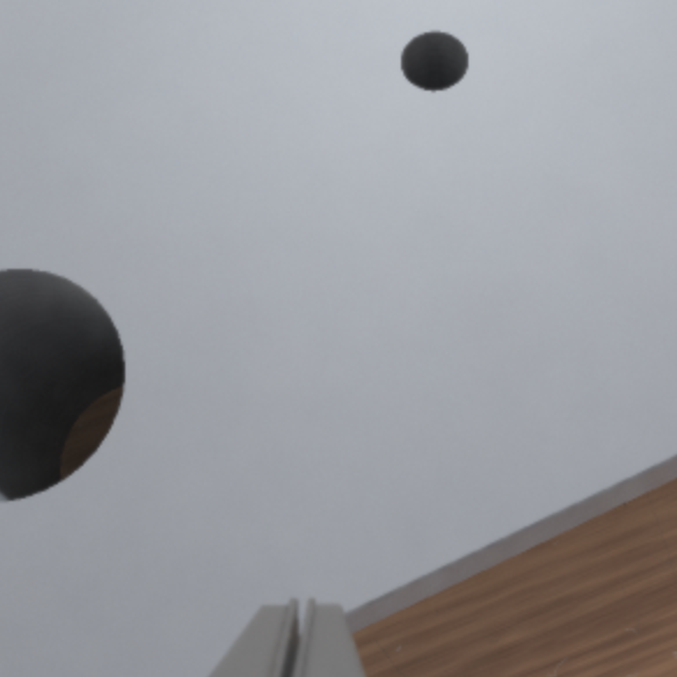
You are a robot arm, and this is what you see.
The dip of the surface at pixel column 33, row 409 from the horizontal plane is 90 deg.
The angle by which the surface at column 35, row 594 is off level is 0 deg.
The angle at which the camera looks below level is 71 deg.
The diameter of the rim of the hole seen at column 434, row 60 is 12 millimetres.
